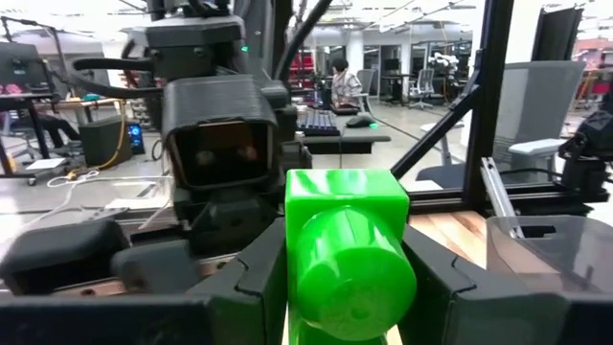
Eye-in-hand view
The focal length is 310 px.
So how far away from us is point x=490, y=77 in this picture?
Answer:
51 centimetres, roughly.
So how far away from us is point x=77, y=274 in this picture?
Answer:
13 centimetres, roughly.
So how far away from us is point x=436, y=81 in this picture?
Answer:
481 centimetres, roughly.
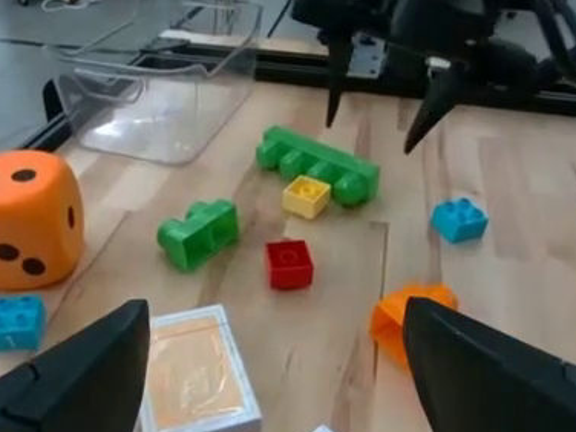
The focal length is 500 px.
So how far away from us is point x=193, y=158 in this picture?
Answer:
52 centimetres, roughly.
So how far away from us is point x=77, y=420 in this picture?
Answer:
7 centimetres, roughly.
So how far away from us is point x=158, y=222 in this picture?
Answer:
43 centimetres, roughly.
